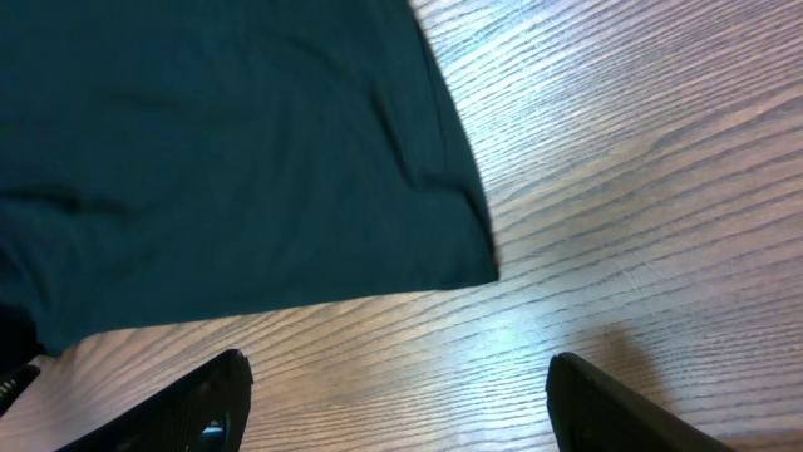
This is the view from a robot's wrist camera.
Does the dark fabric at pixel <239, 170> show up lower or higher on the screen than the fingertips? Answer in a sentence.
The dark fabric at pixel <239, 170> is higher in the photo.

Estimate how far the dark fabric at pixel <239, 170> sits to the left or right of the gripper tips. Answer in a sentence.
In the left-right direction, the dark fabric at pixel <239, 170> is displaced from the claw by 11.8 cm left.

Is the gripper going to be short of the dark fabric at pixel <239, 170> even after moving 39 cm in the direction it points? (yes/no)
no

